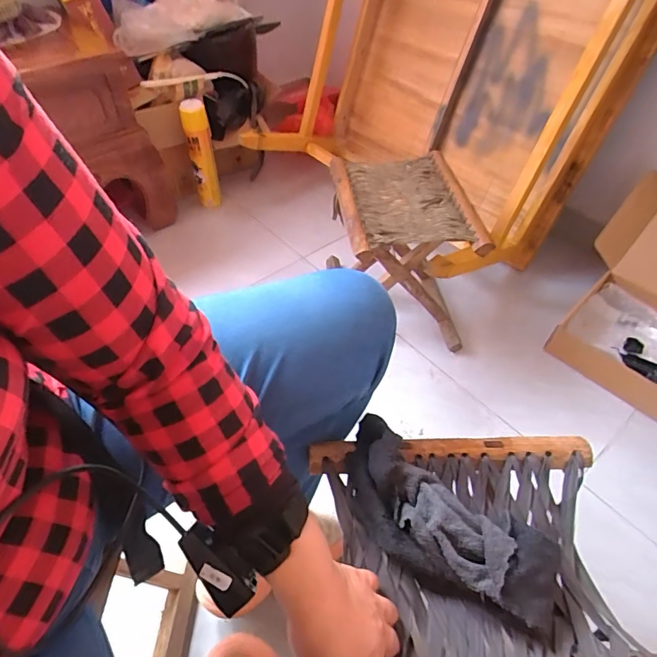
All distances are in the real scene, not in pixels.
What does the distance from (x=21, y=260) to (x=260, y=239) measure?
110.3cm

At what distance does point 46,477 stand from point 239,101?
1417 millimetres

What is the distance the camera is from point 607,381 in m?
0.895

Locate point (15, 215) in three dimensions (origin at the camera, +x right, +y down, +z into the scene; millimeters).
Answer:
(-131, -48, 185)

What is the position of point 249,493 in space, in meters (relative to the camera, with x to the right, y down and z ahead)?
(-0.054, 0.113, 0.301)

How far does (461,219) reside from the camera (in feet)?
2.575

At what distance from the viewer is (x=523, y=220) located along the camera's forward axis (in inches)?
41.86

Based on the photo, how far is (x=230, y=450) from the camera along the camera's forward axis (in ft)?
0.974

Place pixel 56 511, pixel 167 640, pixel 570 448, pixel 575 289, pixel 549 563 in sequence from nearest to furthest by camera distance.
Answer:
pixel 56 511
pixel 549 563
pixel 570 448
pixel 167 640
pixel 575 289

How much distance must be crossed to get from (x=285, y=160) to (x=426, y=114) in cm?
47.8

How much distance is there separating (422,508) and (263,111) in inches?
60.30

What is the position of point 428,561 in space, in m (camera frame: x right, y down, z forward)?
(0.092, 0.215, 0.406)

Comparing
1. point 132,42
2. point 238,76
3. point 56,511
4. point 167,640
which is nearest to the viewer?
point 56,511

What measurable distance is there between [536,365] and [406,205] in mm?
466

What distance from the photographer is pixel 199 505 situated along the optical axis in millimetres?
304

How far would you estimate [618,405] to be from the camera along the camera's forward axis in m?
0.871

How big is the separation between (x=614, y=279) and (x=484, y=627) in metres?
0.931

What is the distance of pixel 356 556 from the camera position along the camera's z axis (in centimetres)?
43.3

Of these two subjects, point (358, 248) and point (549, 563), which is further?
point (358, 248)

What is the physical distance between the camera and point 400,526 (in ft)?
1.405

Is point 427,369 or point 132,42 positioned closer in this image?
point 427,369

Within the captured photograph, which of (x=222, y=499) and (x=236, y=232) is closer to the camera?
(x=222, y=499)

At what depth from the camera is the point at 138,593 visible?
64.3cm
